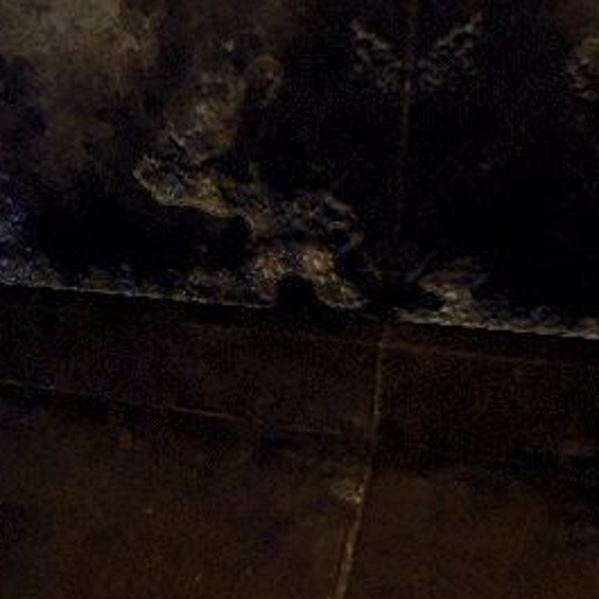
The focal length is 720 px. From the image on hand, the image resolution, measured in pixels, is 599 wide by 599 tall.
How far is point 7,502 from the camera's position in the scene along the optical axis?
1.56 metres

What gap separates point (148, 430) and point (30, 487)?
1.02 ft

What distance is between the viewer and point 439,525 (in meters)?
1.44

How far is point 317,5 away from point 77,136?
0.59 m

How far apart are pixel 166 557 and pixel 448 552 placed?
0.55 metres

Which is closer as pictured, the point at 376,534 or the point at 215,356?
the point at 376,534

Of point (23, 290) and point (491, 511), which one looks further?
point (23, 290)

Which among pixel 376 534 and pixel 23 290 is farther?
pixel 23 290

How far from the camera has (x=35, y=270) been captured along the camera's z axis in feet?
5.89

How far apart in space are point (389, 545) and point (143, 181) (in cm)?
93

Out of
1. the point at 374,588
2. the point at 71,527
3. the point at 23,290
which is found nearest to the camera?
the point at 374,588

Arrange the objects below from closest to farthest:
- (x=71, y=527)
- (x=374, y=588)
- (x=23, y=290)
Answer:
(x=374, y=588) → (x=71, y=527) → (x=23, y=290)

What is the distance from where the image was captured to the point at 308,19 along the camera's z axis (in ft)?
4.65

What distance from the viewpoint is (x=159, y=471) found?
1.57 m

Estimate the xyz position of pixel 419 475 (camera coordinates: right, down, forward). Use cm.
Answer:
(23, 36, 151)

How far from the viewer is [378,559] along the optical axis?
141 centimetres

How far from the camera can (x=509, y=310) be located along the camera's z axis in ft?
5.09

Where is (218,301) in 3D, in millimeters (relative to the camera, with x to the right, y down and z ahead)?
(-200, 11, 1702)

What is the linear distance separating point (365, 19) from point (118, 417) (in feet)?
3.22

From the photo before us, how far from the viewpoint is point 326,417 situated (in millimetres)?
1623

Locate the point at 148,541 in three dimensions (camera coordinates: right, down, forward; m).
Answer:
(-0.33, 0.52, 1.47)

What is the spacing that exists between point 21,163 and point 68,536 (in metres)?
0.89

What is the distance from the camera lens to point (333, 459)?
60.9 inches
